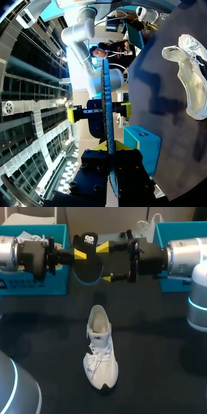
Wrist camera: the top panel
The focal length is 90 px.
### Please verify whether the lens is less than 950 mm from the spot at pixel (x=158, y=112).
yes

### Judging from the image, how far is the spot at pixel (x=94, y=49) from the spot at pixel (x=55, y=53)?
Going straight from the spot at pixel (x=94, y=49) to the spot at pixel (x=55, y=53) covers 536.2 cm.

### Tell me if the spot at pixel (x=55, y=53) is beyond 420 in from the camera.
no

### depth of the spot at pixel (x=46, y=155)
Seen from the camera, the spot at pixel (x=46, y=155) lies at a depth of 356.4 cm.

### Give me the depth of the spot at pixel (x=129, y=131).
From where the picture was taken, the spot at pixel (x=129, y=131) is about 61.7 cm away.

